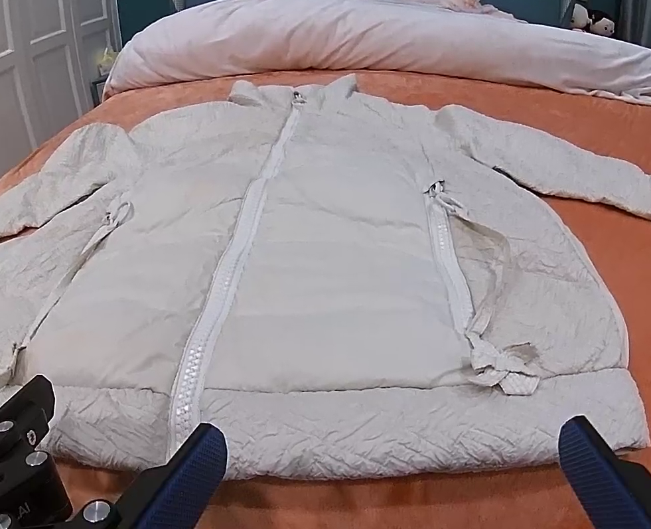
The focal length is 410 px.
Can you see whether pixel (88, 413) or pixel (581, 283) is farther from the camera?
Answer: pixel (581, 283)
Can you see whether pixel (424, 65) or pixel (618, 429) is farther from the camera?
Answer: pixel (424, 65)
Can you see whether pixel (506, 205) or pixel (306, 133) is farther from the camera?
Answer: pixel (306, 133)
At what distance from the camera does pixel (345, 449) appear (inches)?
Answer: 6.1
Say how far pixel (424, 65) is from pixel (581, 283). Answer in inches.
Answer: 32.7
